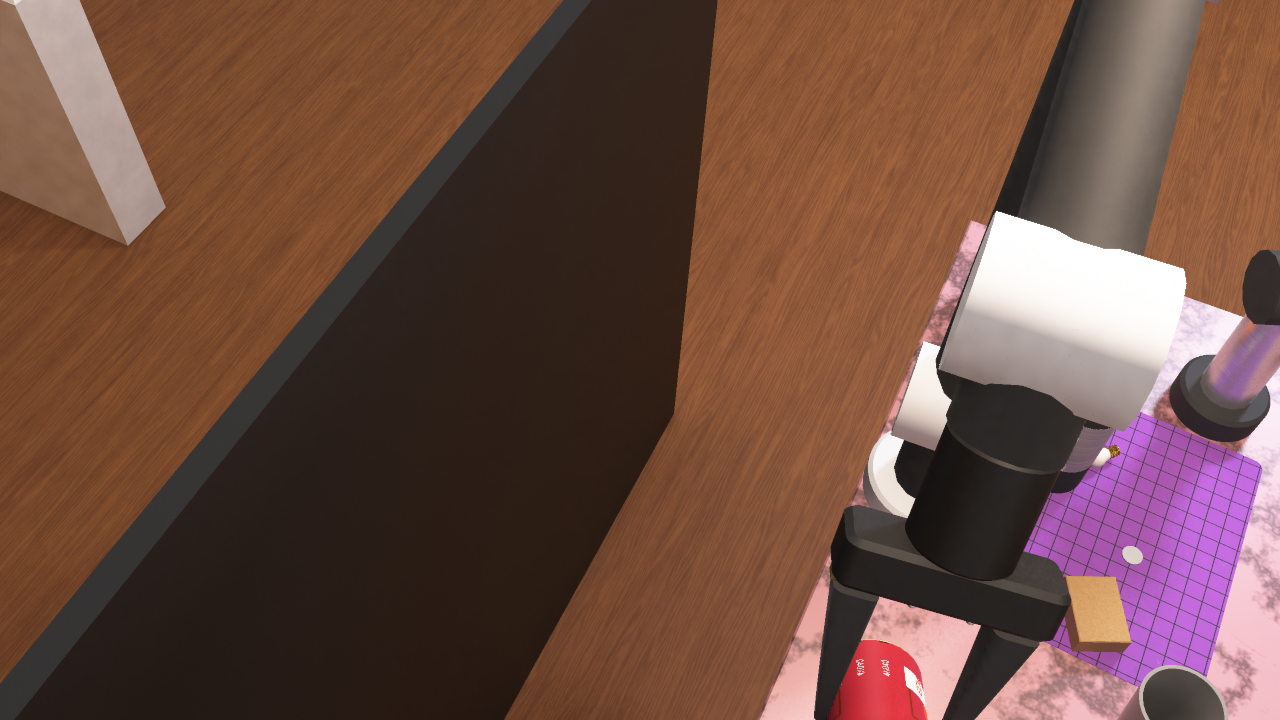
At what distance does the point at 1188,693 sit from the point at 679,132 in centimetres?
77.1

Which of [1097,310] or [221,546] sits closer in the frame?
[1097,310]

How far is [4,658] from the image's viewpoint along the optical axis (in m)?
1.703

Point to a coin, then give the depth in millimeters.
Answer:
[1132, 555], 1126 millimeters

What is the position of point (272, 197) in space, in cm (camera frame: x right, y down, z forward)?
(-68.0, -30.1, 222.9)

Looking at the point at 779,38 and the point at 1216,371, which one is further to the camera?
the point at 779,38

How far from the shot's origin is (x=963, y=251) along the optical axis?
134.2cm

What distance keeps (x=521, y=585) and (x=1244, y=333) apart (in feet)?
2.795

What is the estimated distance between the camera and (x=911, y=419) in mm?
1013

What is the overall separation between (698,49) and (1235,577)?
75.5 cm

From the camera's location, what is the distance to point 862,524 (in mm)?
677

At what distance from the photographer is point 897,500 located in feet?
3.653

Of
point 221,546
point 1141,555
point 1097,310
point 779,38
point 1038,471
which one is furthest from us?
point 779,38

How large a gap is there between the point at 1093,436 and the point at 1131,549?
13.2 centimetres

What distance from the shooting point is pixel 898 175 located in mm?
2319

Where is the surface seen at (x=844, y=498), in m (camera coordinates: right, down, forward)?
(0.323, 0.218, 1.901)

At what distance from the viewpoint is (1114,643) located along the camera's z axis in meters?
1.055

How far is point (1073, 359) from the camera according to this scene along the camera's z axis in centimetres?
58.0
